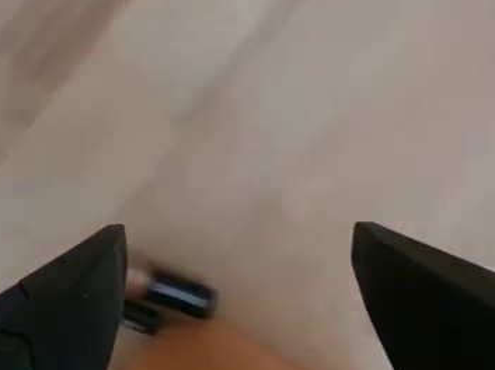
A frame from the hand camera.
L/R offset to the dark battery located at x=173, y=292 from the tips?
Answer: 1.9 centimeters left
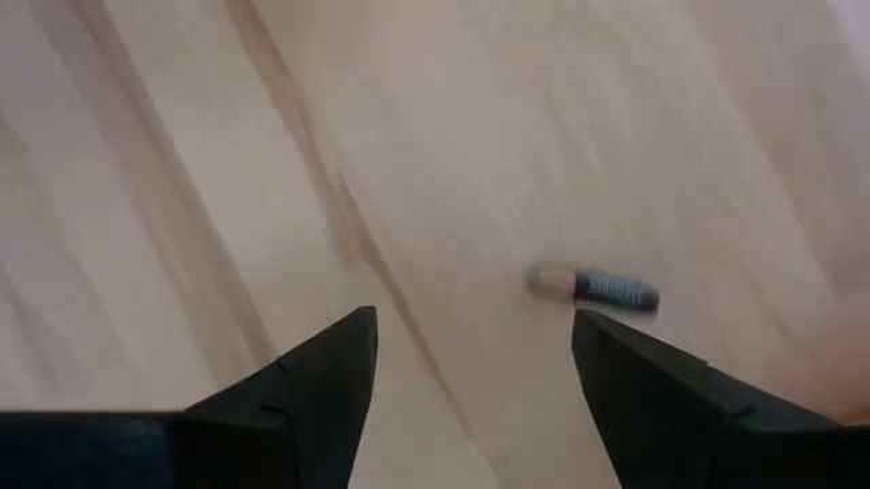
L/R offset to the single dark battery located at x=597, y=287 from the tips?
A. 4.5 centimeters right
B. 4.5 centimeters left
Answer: A.
